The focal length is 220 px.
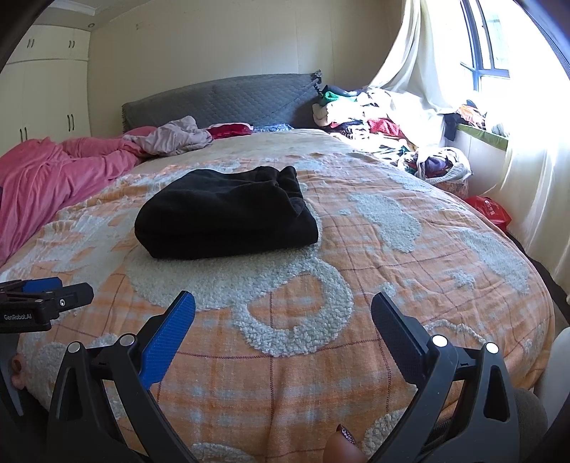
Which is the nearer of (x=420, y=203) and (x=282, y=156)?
(x=420, y=203)

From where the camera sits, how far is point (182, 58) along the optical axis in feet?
5.480

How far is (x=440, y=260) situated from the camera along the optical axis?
202 millimetres

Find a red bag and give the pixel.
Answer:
(488,210)

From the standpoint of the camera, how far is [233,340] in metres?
0.147

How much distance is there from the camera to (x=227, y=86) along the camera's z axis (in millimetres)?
1788

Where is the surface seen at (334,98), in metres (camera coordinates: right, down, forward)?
(0.437, -1.152, 1.576)

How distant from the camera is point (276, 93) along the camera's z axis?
6.031ft

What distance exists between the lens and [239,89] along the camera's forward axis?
180.7 cm

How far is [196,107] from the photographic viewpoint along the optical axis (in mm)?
1828

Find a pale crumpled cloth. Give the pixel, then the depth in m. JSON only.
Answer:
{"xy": [178, 137], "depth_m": 1.104}

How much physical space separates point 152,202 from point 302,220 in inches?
6.54

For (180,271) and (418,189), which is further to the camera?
(418,189)

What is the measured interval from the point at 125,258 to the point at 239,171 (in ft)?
1.329

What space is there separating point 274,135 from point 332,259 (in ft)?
4.483

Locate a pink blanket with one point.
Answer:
(53, 175)

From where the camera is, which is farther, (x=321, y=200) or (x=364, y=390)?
(x=321, y=200)

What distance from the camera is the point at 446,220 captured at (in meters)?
0.276

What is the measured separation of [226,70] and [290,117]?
0.936m

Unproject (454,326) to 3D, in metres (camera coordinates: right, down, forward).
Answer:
(0.140, 0.075, 0.126)
